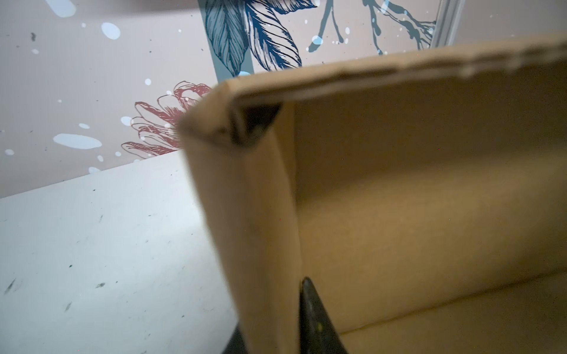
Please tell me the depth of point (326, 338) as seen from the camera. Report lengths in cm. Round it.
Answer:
roughly 6 centimetres
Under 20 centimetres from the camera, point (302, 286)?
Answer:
yes
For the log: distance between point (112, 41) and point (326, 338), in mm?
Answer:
roughly 487 millimetres
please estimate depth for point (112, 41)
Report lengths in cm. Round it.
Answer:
roughly 34 centimetres
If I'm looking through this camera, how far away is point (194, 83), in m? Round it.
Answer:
roughly 0.42 metres
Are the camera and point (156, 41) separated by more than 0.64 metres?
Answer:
no
